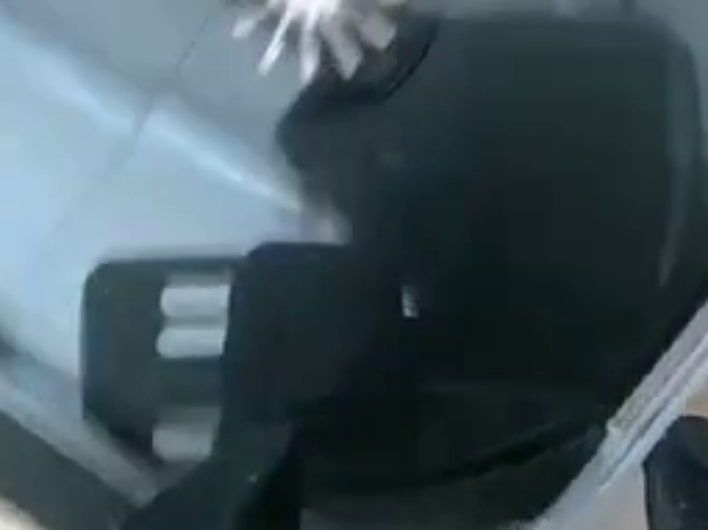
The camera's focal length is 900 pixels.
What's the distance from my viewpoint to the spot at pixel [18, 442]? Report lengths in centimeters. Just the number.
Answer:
11.3
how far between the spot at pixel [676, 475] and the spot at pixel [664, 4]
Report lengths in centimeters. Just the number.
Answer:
5.0
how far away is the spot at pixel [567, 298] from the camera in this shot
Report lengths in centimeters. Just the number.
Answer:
9.7
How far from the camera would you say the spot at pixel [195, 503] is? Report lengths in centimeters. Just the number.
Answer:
8.1
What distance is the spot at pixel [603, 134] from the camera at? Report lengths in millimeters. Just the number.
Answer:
96
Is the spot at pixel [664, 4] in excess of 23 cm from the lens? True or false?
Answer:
False
